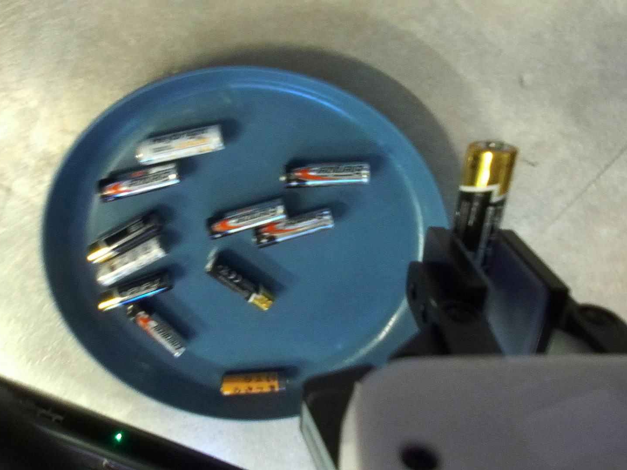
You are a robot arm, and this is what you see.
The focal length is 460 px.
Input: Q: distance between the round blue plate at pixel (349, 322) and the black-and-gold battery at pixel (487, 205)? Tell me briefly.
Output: About 201 millimetres.
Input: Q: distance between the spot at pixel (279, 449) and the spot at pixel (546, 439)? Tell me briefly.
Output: About 369 millimetres.
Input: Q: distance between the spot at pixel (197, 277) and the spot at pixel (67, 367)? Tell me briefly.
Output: About 138 millimetres.
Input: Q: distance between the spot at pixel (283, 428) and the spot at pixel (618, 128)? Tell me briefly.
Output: About 317 millimetres.
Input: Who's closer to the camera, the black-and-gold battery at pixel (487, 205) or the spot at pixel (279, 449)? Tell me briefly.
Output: The black-and-gold battery at pixel (487, 205) is closer to the camera.
